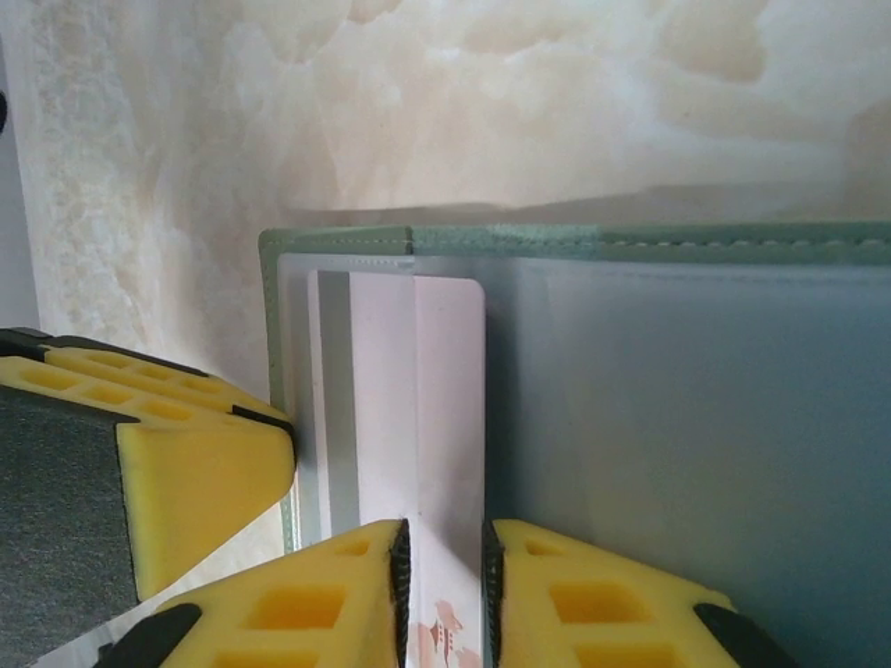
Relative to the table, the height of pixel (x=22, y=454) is 0.07 metres.
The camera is 0.08 metres above the table.
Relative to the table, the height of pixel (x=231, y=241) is 0.00 metres.
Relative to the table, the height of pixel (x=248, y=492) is 0.03 metres.
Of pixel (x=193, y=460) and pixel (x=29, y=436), pixel (x=193, y=460) is lower.
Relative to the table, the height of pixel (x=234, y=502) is 0.03 metres.
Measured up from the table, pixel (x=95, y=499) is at 0.06 metres.
